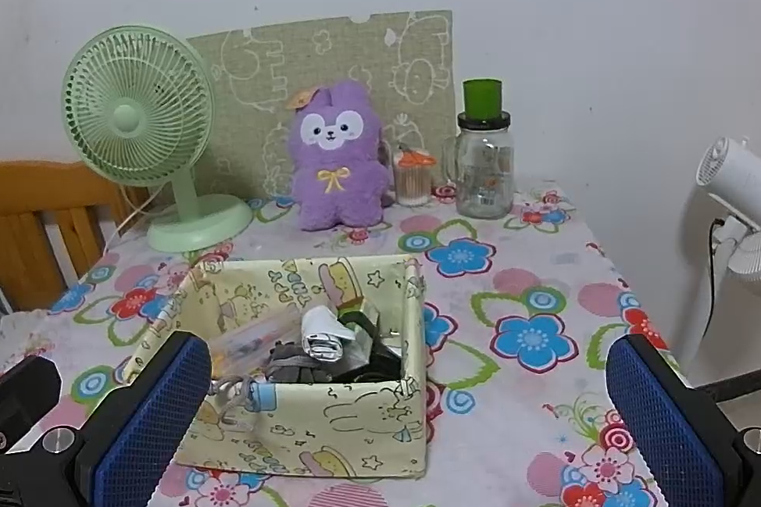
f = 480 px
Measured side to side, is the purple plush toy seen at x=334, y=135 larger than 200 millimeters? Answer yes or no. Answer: no
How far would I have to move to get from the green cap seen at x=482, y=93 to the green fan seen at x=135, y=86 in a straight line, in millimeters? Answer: The actual distance between the green cap seen at x=482, y=93 and the green fan seen at x=135, y=86 is close to 436 millimeters.
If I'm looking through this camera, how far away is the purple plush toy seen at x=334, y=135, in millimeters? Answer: Looking through the camera, the purple plush toy seen at x=334, y=135 is about 665 millimeters away.
